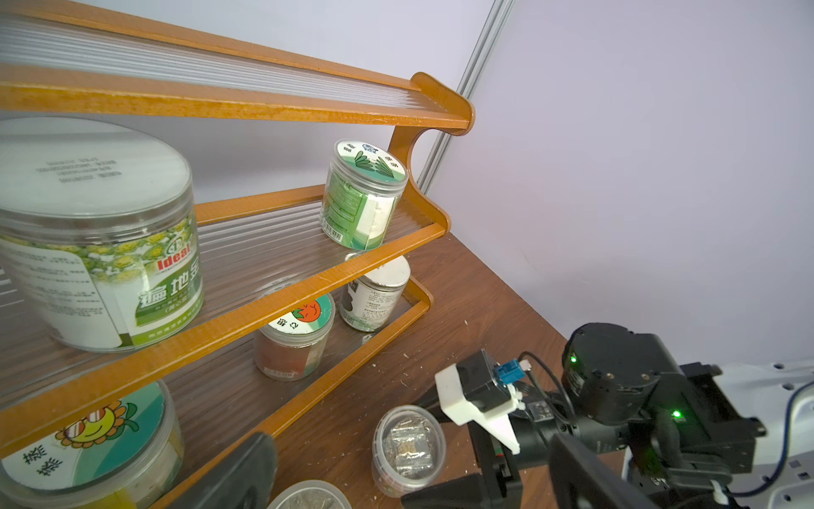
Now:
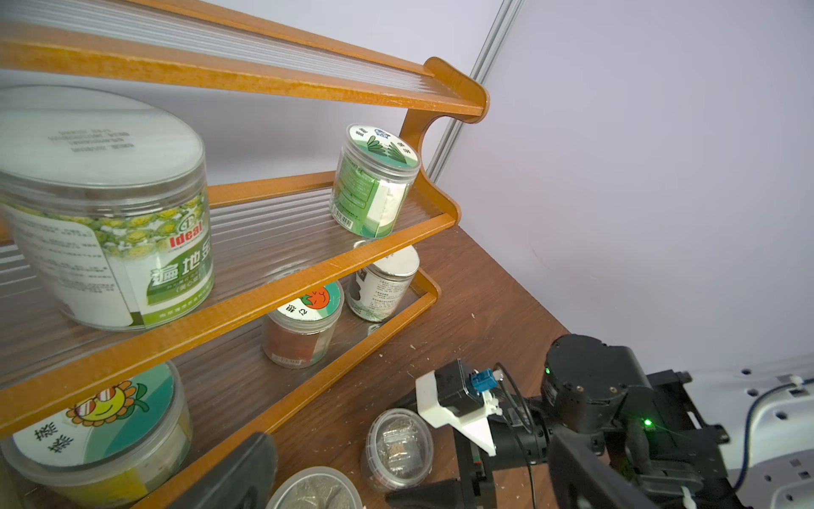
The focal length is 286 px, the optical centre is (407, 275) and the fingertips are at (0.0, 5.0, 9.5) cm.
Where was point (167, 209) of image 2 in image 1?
[154, 234]
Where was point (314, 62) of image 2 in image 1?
[299, 83]
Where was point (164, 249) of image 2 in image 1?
[152, 272]
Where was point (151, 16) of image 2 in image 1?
[136, 46]
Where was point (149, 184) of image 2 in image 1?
[136, 211]
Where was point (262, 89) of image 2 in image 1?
[247, 115]
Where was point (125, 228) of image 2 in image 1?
[112, 254]
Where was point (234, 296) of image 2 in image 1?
[224, 313]
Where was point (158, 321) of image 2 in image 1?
[147, 341]
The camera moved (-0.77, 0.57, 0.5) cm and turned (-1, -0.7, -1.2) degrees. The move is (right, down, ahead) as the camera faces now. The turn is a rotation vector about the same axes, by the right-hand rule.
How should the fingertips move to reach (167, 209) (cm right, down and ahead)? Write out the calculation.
In image 1: (154, 234)
Lens distortion: small, but non-square pixels can throw off triangulation
Estimated depth ≈ 14.6 cm
Right of the camera ≈ -12.3 cm
Down from the camera ≈ -3.2 cm
Offset = (right, down, depth) - fingertips = (-12.3, -3.2, 14.6) - (0.0, 5.0, 9.5) = (-12.3, -8.2, 5.1) cm
Between the fingers? no
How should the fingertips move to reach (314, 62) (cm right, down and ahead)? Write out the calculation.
In image 1: (299, 83)
Lens distortion: small
Without the rotation = (299, 83) rotated by (1, 0.7, 1.2) degrees = (306, 74)
Shift in y = 74 - 62 = 12 px
Pixels from centre = 74 - 275 = -201 px
Depth = (focal length · move down - pixels from centre · move ahead) / shift = (286 · 0.57 - (-201) · 0.5) / 12 = (163.02 - (-100.5)) / 12 = 263.52 / 12 = 22.0 cm
Right of the camera ≈ -7.2 cm
Down from the camera ≈ -15.4 cm
Offset = (right, down, depth) - fingertips = (-7.2, -15.4, 22.0) - (0.0, 5.0, 9.5) = (-7.2, -20.4, 12.5) cm
Between the fingers? no
